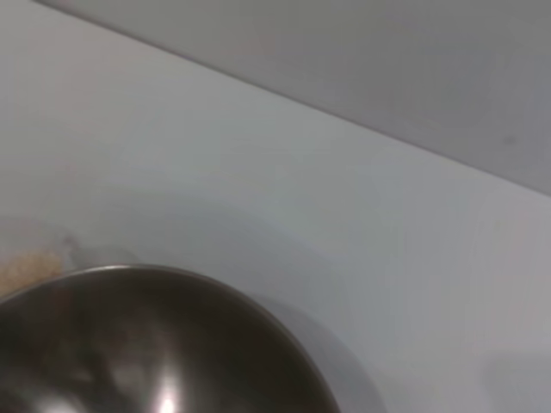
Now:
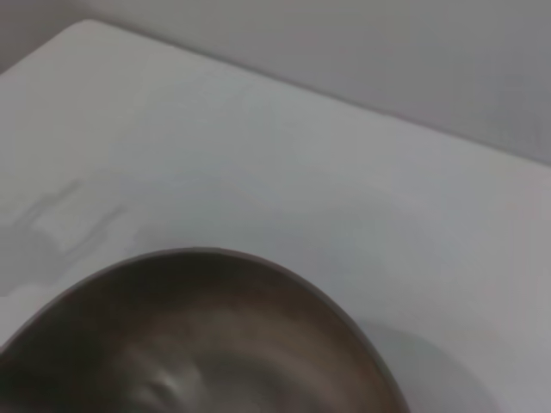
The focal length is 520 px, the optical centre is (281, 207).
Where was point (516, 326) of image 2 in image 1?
[369, 293]
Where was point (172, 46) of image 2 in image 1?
out of view
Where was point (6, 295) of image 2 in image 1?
out of view
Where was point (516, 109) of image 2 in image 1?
[373, 82]
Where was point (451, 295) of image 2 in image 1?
[311, 266]
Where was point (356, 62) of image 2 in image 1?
[219, 24]
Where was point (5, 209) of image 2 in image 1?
out of view
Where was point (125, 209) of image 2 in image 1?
out of view
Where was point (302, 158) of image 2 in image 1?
[163, 126]
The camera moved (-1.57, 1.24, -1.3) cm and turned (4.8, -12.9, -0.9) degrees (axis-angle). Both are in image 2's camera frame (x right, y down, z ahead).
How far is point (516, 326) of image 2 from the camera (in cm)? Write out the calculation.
Same point in image 1: (369, 293)
Lens distortion: small
With the camera's turn undone = (369, 293) rotated by (-4.8, 12.9, 0.9) degrees = (498, 349)
Disparity in y = 349 − 326 = 23 px
Pixels from centre = 349 − 207 = 142 px
Depth = (focal length × move down − pixels from centre × move ahead) / disparity = (520 × 1.24 − 142 × (-1.3)) / 23 = (644.8 − (-184.6)) / 23 = 829.4 / 23 = 36.1 cm
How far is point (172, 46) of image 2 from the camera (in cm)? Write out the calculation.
Same point in image 1: out of view, so can't triangulate
Depth ≈ 59.4 cm
